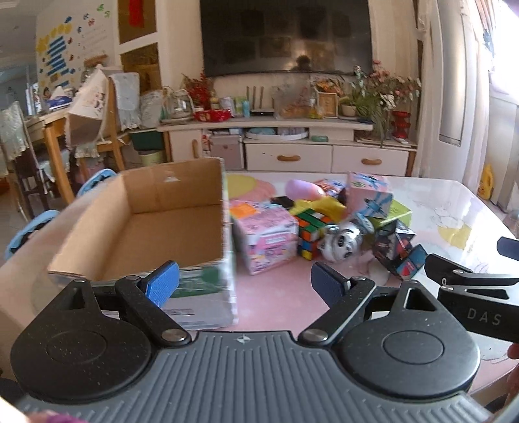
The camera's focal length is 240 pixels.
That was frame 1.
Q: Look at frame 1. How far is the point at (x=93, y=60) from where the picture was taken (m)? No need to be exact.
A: 1.4 m
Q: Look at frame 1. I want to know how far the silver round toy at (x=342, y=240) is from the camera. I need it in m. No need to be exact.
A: 0.3 m
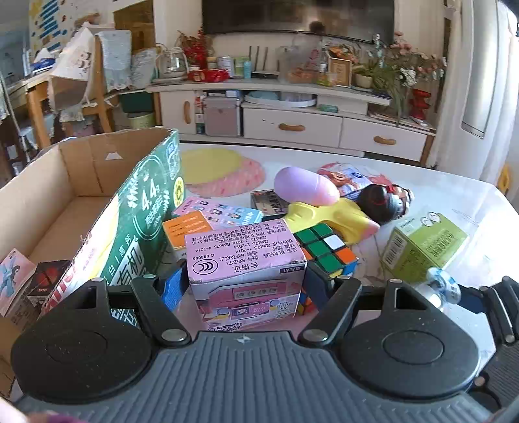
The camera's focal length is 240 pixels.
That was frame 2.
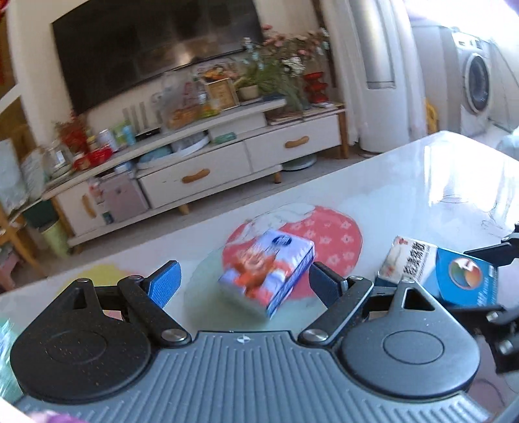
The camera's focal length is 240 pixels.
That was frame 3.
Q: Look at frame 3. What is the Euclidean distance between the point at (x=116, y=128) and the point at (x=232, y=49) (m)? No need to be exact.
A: 0.8 m
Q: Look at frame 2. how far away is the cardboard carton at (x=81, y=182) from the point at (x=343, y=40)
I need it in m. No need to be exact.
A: 1.5 m
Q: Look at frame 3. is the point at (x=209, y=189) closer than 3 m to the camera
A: yes
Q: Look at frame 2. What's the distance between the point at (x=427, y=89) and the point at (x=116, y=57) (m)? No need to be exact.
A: 1.9 m
